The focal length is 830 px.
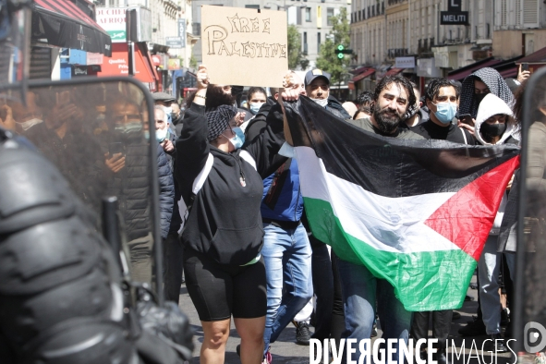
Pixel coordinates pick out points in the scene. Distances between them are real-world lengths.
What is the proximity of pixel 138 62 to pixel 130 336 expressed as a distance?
2475 centimetres

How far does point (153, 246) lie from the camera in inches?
104

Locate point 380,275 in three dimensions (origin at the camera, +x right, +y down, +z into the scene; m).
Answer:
(0.57, 0.50, 4.43)

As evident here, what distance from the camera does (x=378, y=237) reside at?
4473 millimetres

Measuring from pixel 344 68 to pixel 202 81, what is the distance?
64.9 metres

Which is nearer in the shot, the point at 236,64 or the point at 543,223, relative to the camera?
the point at 543,223

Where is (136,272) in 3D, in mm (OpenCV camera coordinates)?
(-431, 284, 2615)

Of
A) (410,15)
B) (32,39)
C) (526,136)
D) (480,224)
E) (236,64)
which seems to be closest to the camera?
(526,136)

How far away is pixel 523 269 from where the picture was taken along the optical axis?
2.65m

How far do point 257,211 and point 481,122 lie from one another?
81.9 inches

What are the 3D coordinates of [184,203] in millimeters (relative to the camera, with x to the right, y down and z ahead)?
(-510, 125, 4769)

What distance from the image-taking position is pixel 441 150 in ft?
14.5

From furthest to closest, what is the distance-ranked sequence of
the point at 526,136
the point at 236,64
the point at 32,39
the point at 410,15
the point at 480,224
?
the point at 410,15 > the point at 32,39 > the point at 236,64 > the point at 480,224 > the point at 526,136

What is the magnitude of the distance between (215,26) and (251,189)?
4.37 ft

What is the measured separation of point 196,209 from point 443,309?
144cm

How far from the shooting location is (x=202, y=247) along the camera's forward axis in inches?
176

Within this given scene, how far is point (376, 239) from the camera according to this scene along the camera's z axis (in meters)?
4.47

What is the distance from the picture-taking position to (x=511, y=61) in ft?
82.0

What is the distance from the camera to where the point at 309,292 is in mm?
5699

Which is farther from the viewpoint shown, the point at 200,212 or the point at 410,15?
the point at 410,15

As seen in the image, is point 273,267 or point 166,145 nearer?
point 273,267

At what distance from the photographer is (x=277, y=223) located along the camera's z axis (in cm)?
550

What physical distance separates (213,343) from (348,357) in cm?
75
